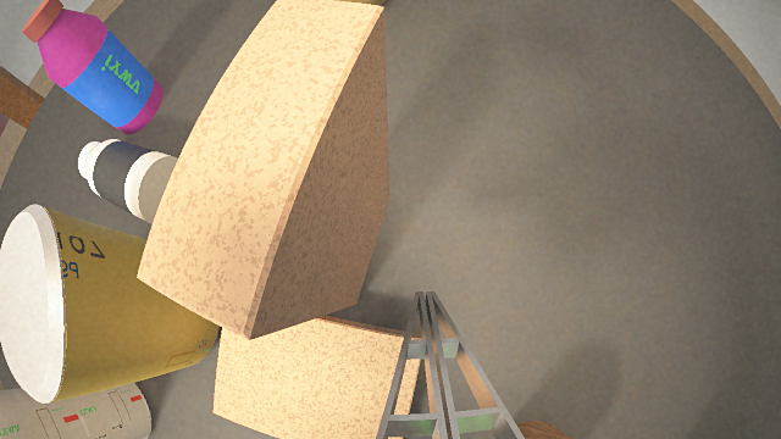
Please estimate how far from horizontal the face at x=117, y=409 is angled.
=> 90°
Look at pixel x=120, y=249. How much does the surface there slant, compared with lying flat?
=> 90°
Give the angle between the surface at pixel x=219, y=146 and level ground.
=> 0°
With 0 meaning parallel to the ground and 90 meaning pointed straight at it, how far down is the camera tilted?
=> 77°
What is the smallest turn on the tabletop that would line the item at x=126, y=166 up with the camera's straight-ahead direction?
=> 71°
